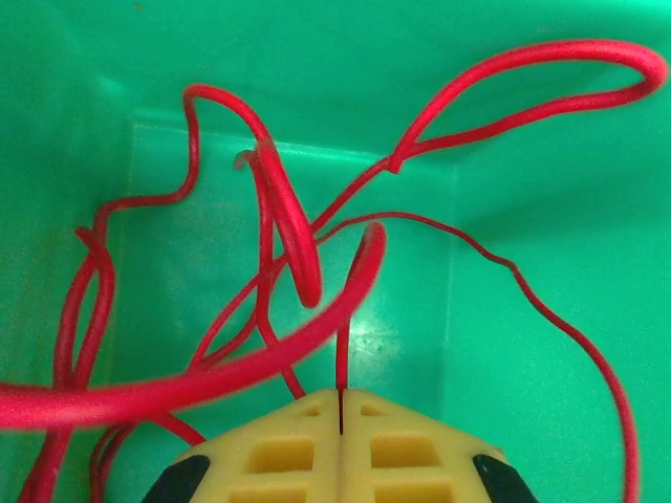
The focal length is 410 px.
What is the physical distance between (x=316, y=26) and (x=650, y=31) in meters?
0.053

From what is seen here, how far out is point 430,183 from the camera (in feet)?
0.432

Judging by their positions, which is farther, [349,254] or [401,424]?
[349,254]

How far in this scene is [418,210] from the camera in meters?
0.131

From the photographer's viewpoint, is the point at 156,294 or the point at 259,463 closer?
the point at 259,463

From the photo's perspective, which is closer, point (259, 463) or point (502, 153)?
point (259, 463)

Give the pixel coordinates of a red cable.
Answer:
(288,231)

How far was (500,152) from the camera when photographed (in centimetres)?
10.9

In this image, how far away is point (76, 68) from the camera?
0.080 m

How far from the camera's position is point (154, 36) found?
0.246 ft

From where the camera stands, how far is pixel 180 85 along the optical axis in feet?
0.305

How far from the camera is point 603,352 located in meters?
0.075

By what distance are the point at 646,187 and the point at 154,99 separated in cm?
10.5

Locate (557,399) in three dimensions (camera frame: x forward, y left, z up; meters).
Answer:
(0.087, -0.047, -0.031)

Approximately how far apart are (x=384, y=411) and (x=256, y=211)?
68mm

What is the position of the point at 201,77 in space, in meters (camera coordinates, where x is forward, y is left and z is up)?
(0.089, 0.029, 0.039)

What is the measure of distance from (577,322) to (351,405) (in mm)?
48

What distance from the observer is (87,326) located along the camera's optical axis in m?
0.095
